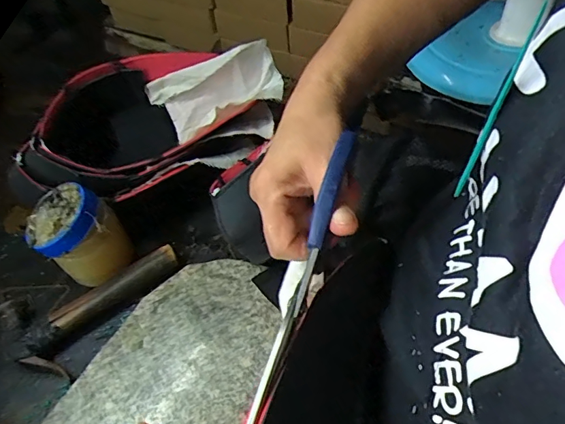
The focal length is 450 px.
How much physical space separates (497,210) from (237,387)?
0.950 ft

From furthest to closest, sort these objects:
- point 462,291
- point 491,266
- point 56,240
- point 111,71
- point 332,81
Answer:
point 111,71 → point 56,240 → point 332,81 → point 462,291 → point 491,266

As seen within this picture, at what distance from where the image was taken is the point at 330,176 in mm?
253

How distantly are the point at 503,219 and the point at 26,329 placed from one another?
0.449 meters

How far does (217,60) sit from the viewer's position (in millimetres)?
551

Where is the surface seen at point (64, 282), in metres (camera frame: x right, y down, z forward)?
(-0.248, 0.080, 0.514)

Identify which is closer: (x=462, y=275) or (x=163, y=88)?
(x=462, y=275)

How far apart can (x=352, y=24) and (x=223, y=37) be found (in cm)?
96.5

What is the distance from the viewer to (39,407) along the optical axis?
0.438 metres

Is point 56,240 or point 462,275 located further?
point 56,240

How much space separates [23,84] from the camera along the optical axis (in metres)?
0.738

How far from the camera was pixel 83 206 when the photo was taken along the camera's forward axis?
438 millimetres

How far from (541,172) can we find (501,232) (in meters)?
0.030

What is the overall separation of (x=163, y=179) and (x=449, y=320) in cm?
36.0

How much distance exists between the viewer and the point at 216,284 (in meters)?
0.472

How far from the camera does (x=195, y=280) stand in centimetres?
47.9

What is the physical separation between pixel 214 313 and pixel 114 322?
0.372 ft

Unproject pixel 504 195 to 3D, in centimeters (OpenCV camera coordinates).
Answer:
(9.8, -0.7, 20.1)

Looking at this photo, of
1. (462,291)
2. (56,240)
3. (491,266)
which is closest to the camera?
(491,266)

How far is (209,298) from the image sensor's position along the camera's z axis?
464 mm

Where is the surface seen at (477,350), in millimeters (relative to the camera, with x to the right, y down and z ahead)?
(85, 60, 197)

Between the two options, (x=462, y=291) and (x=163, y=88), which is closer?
(x=462, y=291)

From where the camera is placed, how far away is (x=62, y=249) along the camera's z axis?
0.437 metres
